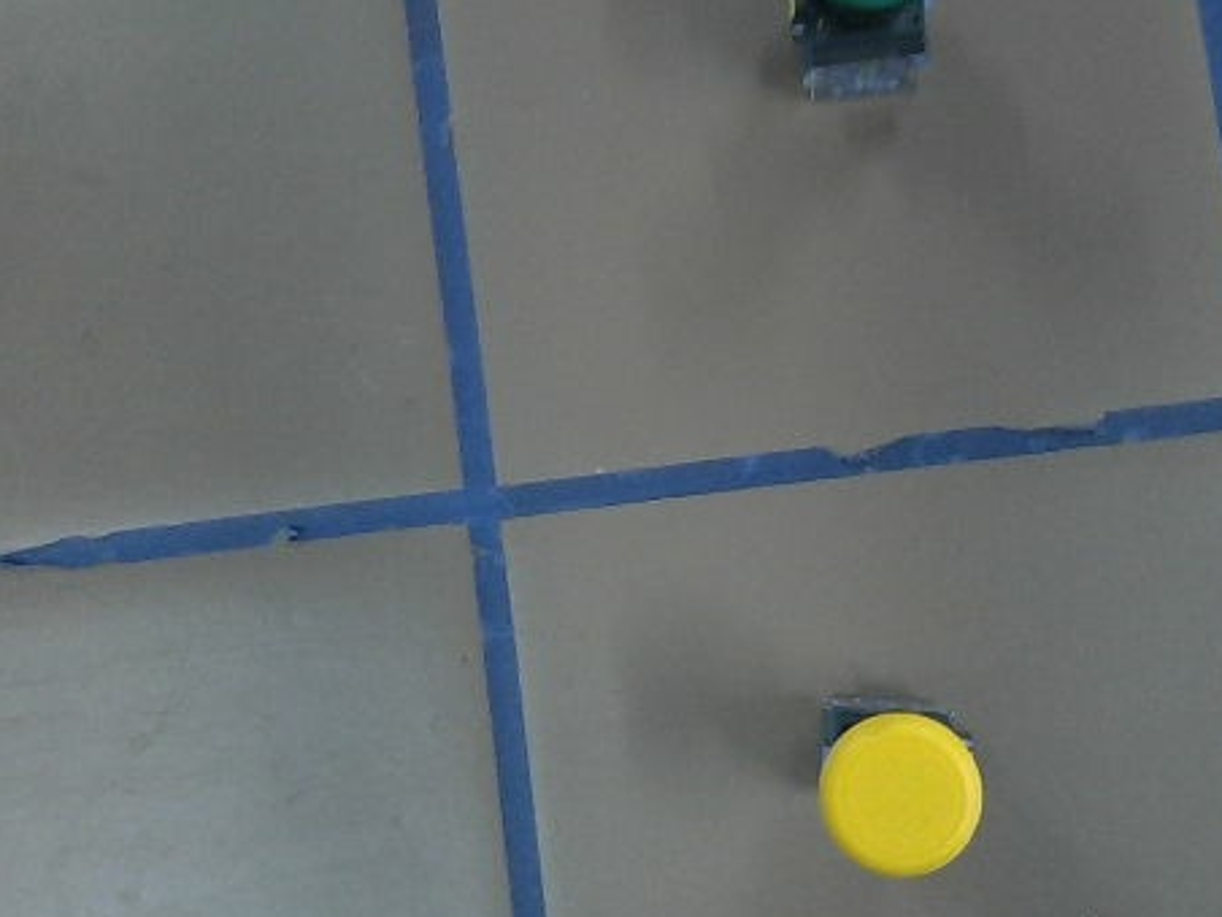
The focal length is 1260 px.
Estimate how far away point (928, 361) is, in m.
0.375
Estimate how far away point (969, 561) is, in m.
0.373
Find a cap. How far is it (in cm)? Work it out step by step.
Pixel: (901, 785)
Endpoints: (900, 712), (900, 875)
Size in the image = 875 - 712 = 163 px
True size ≈ 3.8 cm
Distance = focal length · true size / size in the image = 1260 · 3.8 / 163 = 29.4 cm
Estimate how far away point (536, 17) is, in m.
0.381
